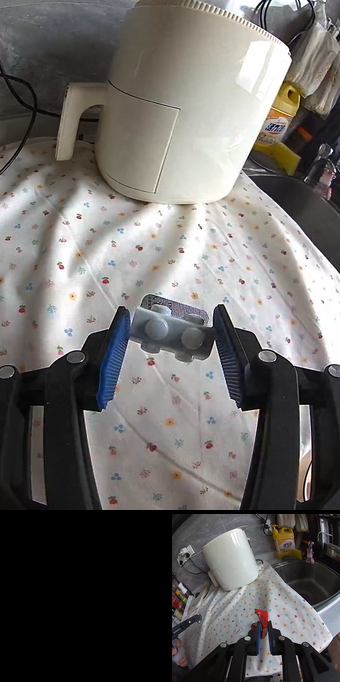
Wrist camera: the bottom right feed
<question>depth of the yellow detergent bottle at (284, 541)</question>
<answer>Relative to the camera, the yellow detergent bottle at (284, 541) sits at a depth of 15.2in.</answer>
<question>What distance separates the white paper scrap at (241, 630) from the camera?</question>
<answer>From the lens, the white paper scrap at (241, 630) is about 8.6in away.</answer>
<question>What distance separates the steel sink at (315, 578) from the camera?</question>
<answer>From the look of it, the steel sink at (315, 578) is 15.8in from the camera.</answer>
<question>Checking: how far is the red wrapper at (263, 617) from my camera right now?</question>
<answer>From the lens, the red wrapper at (263, 617) is about 4.9in away.</answer>
